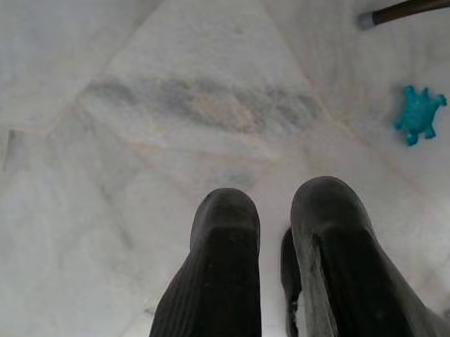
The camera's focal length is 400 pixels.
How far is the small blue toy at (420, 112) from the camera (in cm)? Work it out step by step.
Real span ≈ 9.2 cm
Opposite edges: (411, 145), (427, 88)
Span in the image = √((427 − 411)² + (145 − 88)²) = 59 px
Distance = focal length × real span / span in the image = 400 × 9.2 / 59 = 62.4 cm
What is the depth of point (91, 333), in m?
0.655
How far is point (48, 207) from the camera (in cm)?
66.2
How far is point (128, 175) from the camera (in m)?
0.656
